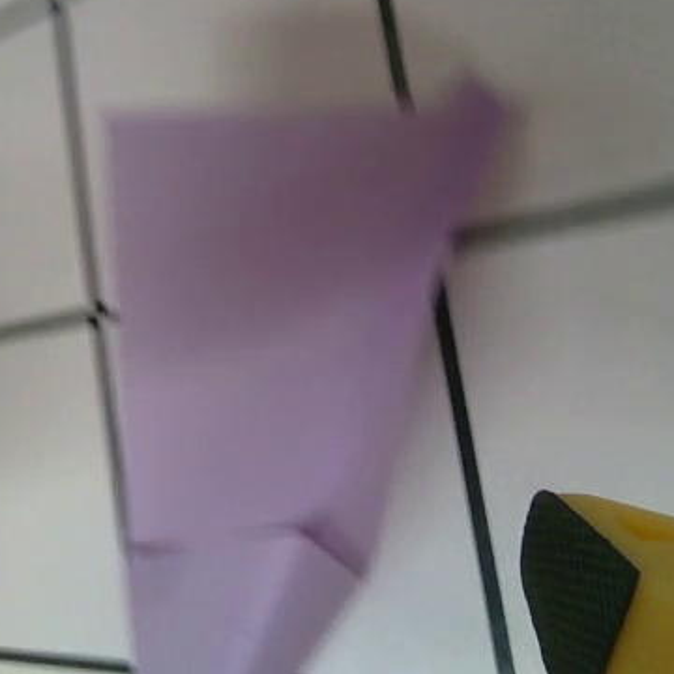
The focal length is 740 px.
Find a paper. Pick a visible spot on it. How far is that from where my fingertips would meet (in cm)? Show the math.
Where the fingertips would meet: at (255, 537), depth ≈ 9.3 cm
Paper: at (283, 238), depth ≈ 18.4 cm
Ahead = object depth - fingertip depth = 18.4 - 9.3 = 9.1 cm
Right of the fingertips ≈ 0.9 cm
Down from the fingertips ≈ -4.1 cm
Total distance = √(ahead² + right² + down²) = √(9.1² + 0.9² + (-4.1)²) = 10.0 cm
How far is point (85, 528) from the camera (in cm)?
21.6
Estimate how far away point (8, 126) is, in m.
0.24
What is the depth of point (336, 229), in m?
0.18
